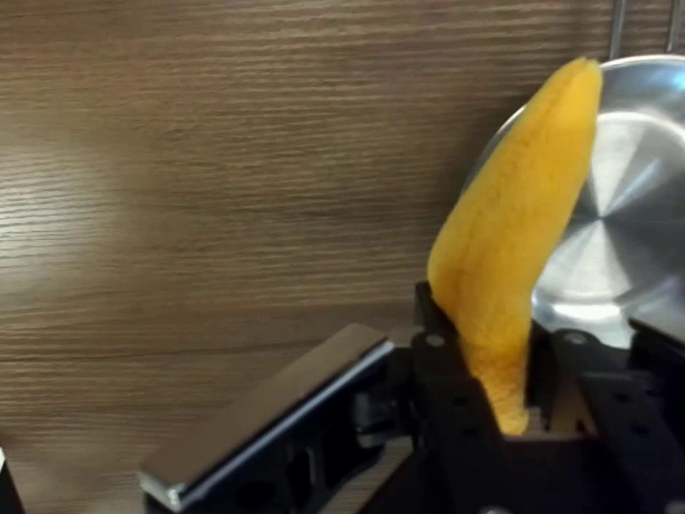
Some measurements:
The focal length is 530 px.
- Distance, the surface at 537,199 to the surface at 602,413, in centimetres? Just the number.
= 6.0
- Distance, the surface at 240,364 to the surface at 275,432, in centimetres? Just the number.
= 20.4
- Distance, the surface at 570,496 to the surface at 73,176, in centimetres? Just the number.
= 25.6
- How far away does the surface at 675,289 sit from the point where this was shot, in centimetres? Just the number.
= 23.9
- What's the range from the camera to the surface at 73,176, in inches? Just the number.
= 10.3
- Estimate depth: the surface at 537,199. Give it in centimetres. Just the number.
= 13.2
